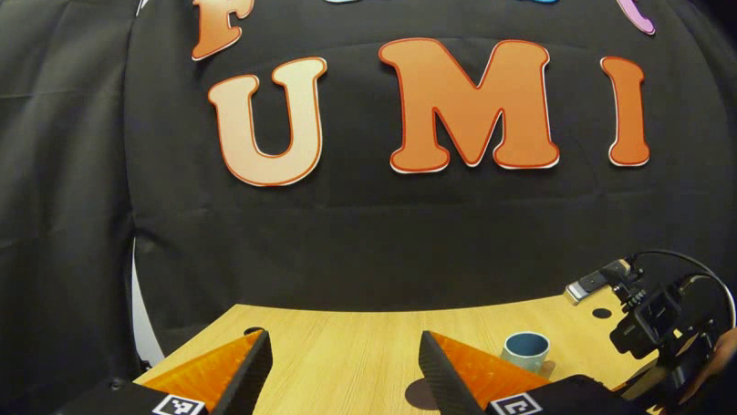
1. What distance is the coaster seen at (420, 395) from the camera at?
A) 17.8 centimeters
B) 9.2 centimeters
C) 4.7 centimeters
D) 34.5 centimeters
D
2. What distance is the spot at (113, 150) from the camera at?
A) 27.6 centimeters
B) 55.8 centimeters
B
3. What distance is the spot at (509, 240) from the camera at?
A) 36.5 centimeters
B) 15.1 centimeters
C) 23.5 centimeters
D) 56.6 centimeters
D
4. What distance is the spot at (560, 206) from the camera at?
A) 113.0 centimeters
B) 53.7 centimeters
B
